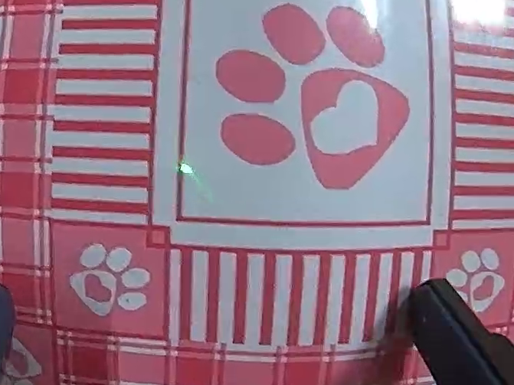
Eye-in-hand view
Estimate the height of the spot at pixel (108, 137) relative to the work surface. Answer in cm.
0.0 centimetres.

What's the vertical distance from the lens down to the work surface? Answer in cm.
11.2 centimetres.

